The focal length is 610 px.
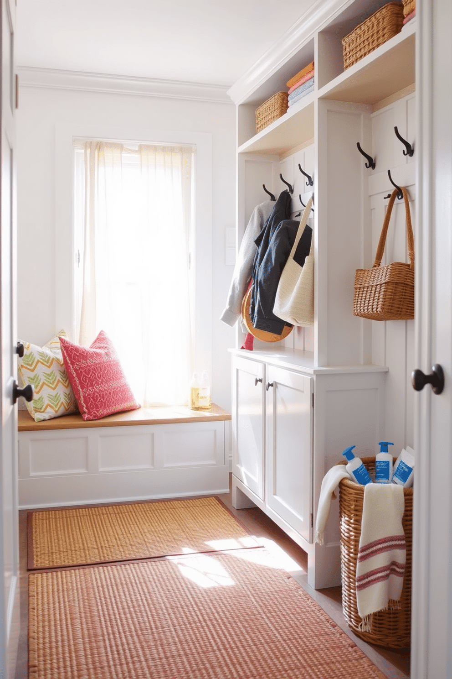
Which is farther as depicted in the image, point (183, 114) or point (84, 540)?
point (183, 114)

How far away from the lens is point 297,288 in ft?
8.39

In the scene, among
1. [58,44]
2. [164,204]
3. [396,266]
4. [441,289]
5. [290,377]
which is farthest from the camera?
[164,204]

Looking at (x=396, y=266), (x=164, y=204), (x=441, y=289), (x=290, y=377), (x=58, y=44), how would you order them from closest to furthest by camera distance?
1. (x=441, y=289)
2. (x=396, y=266)
3. (x=290, y=377)
4. (x=58, y=44)
5. (x=164, y=204)

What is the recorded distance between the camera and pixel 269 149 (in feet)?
11.0

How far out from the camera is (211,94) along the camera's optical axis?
3.98 meters

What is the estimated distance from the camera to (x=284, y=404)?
8.91 ft

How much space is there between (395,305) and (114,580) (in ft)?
5.21

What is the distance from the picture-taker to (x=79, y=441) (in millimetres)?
3457

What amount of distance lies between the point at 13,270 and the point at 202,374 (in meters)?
2.27

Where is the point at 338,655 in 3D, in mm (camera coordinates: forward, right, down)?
(1980, 368, 1029)

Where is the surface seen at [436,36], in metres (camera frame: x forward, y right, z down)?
(1.53, 0.53, -0.76)

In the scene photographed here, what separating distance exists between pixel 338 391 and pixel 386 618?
834 millimetres

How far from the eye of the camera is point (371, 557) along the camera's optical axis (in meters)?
1.96

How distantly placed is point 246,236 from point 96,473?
1.60m

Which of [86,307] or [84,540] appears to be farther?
[86,307]

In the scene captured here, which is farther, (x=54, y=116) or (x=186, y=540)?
(x=54, y=116)

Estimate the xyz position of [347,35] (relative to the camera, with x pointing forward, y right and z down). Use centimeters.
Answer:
(233, 47, -116)

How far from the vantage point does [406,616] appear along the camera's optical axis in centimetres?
201

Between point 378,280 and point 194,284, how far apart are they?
199 centimetres

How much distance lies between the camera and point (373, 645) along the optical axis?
2.06m

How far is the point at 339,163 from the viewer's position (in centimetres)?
251

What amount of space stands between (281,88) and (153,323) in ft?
5.35
